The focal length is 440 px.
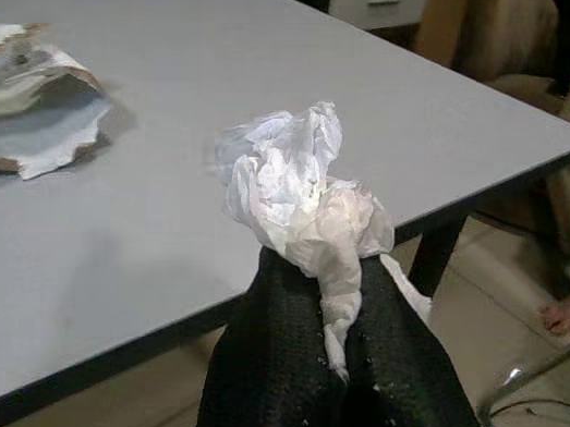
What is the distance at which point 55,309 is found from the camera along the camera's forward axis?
0.573ft

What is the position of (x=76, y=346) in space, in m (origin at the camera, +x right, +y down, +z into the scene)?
(-0.077, 0.049, 0.163)

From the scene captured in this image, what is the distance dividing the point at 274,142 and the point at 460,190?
0.203 m

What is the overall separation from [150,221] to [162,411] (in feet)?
2.458

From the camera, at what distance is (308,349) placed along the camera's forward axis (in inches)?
2.39

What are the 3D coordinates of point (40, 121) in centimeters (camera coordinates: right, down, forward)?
(-14.2, -5.4, 25.6)

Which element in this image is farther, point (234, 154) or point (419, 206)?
point (419, 206)

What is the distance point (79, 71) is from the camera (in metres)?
0.254

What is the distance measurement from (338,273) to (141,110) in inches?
10.67

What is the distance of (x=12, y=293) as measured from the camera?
0.587 feet

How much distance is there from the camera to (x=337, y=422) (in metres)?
0.063

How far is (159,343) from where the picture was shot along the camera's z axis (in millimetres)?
175

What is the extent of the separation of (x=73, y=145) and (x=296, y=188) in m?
0.209

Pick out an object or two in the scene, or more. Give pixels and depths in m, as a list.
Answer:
- crumpled white tissue [301, 188]: 0.083 m

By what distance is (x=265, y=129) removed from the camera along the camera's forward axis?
97mm

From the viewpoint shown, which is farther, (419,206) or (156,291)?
(419,206)

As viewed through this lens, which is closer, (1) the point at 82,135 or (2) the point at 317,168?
(2) the point at 317,168

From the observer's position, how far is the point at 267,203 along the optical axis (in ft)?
0.261
